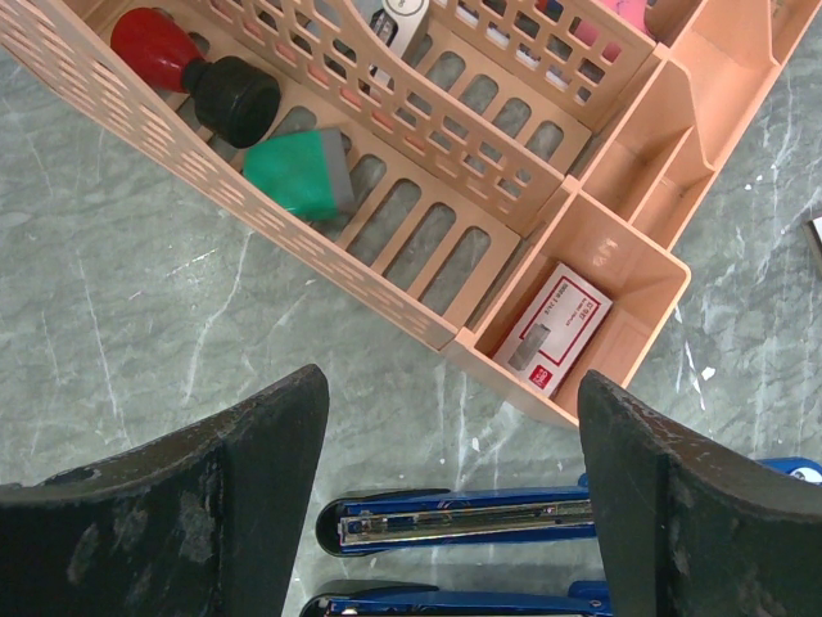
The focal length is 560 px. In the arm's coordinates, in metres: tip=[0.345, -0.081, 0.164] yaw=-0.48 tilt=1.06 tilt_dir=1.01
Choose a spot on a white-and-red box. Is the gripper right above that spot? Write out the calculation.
White-and-red box: at (537, 354)
Where the gripper would land: (419, 392)
Error right in the image ≈ 0.061 m
Error up in the image ≈ 0.021 m
Image right, in the arm's axes = (cos(yaw), sin(yaw)) = (cos(-0.48), sin(-0.48)) = (0.887, -0.462)
Image up, in the arm's axes = (-sin(yaw), cos(yaw)) = (0.462, 0.887)
Move = error right × image right + error up × image up = 0.061 × (0.887, -0.462) + 0.021 × (0.462, 0.887) = (0.064, -0.010) m
Target = tip + move = (0.345, -0.081) + (0.064, -0.010) = (0.409, -0.091) m
Distance to move = √(0.064² + (-0.010)²) = 0.065 m
Lined up (within 0.02 m)? 0.065 ≥ 0.02, so no
